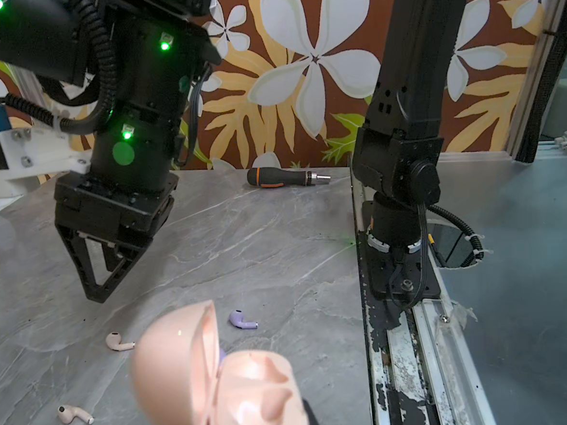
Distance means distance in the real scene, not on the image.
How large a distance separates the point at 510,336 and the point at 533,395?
58 millimetres

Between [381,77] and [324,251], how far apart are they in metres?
0.214

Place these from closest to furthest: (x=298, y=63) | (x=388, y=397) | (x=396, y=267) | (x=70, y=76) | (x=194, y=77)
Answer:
(x=70, y=76)
(x=194, y=77)
(x=388, y=397)
(x=396, y=267)
(x=298, y=63)

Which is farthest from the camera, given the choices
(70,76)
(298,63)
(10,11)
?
(298,63)

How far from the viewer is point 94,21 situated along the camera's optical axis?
0.172 meters

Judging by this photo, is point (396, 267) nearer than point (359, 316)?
No

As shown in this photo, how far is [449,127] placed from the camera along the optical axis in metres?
0.662

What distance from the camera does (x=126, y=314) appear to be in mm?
370

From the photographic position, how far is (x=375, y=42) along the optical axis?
2.018ft

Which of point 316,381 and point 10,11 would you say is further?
point 316,381

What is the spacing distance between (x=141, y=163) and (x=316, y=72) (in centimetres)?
50.9

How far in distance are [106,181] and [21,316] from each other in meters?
0.294

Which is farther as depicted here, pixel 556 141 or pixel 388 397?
pixel 556 141

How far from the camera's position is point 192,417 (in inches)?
2.40

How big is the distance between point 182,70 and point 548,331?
15.35 inches

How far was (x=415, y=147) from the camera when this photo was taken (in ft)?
1.085

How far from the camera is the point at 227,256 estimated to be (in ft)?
1.484

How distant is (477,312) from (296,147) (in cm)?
47.1

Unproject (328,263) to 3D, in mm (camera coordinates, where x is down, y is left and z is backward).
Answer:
(64, -57, -432)

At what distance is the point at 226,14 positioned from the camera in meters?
0.616

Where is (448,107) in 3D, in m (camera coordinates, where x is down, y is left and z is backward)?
(-0.178, -0.299, -0.644)

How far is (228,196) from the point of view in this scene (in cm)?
60.4

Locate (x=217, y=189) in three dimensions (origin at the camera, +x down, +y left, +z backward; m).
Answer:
(-0.042, 0.132, -0.633)
